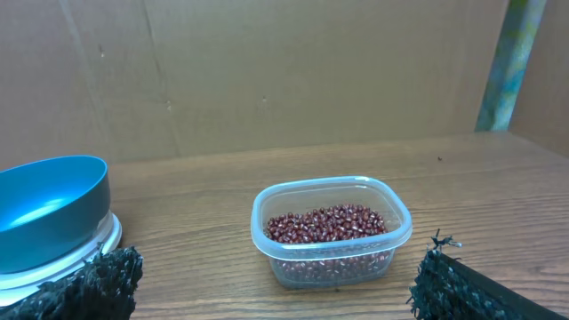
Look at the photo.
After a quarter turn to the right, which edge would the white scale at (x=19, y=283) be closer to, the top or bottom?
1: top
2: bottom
1
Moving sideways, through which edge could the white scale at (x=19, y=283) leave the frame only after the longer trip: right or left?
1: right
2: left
1
